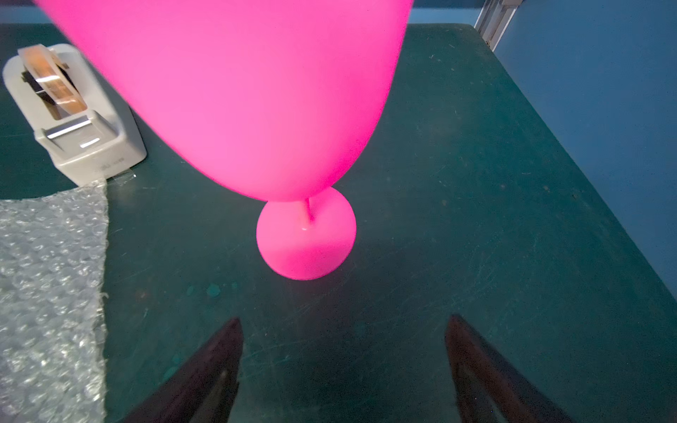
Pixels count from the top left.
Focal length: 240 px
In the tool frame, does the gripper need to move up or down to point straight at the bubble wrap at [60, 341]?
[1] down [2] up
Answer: [1]
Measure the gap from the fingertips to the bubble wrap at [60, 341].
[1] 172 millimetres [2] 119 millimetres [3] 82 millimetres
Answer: [1]
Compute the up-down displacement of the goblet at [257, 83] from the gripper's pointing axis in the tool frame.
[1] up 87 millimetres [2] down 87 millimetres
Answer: [1]
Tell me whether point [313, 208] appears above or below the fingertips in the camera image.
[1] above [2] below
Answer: [1]
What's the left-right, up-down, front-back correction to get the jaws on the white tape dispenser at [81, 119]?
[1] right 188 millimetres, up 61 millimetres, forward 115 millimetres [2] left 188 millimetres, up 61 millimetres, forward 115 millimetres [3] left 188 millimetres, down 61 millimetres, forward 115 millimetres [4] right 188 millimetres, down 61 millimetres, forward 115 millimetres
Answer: [2]
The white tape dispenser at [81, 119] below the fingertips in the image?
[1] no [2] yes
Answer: [1]
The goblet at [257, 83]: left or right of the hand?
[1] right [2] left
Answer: [2]
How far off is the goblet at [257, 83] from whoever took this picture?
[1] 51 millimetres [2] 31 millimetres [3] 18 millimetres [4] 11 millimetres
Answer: [1]
